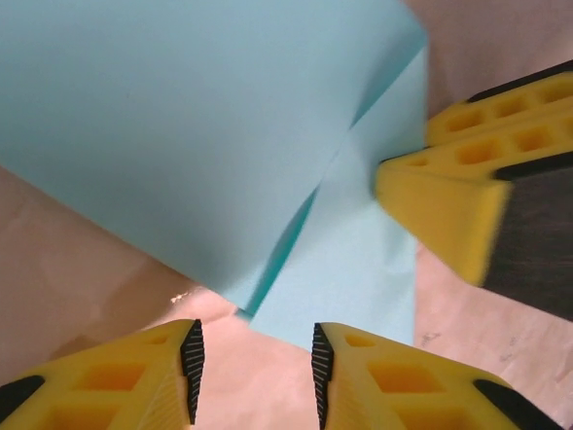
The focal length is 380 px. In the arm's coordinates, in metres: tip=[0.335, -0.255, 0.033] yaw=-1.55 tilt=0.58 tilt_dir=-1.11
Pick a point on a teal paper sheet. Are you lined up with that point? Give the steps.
Teal paper sheet: pixel (187, 103)
Going straight down, the gripper lands at: (223, 305)
Gap right in the picture ≈ -0.010 m
Gap up in the picture ≈ 0.056 m
Picture right, in the arm's axes = (cos(yaw), sin(yaw)) = (cos(-1.55), sin(-1.55)) = (0.021, -1.000)
Picture up, in the arm's axes = (-sin(yaw), cos(yaw)) = (1.000, 0.021)
Move = gap right × picture right + gap up × picture up = -0.010 × (0.021, -1.000) + 0.056 × (1.000, 0.021) = (0.056, 0.011) m
Target = tip + move = (0.335, -0.255) + (0.056, 0.011) = (0.391, -0.244) m
Length of the move = √(0.056² + 0.011²) = 0.057 m
Lined up (within 0.02 m)? 0.057 ≥ 0.02, so no
